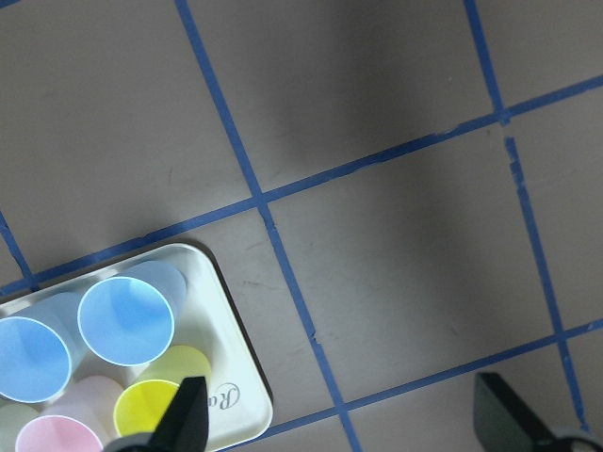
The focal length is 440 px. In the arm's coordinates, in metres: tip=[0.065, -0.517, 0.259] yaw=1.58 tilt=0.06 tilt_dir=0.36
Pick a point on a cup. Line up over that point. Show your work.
Cup: at (128, 313)
Spot straight below the gripper: (312, 240)
Error right in the image ≈ -0.176 m
Error up in the image ≈ -0.060 m
Image right, in the arm's axes = (cos(yaw), sin(yaw)) = (cos(1.58), sin(1.58)) = (-0.009, 1.000)
Image up, in the arm's axes = (-sin(yaw), cos(yaw)) = (-1.000, -0.009)
Move = error right × image right + error up × image up = -0.176 × (-0.009, 1.000) + (-0.060) × (-1.000, -0.009) = (0.062, -0.175) m
Goal = tip + move = (0.065, -0.517) + (0.062, -0.175) = (0.127, -0.692) m
Distance to move = √(0.062² + (-0.175)²) = 0.186 m
Lined up before moving (within 0.02 m)? 0.186 ≥ 0.02, so no
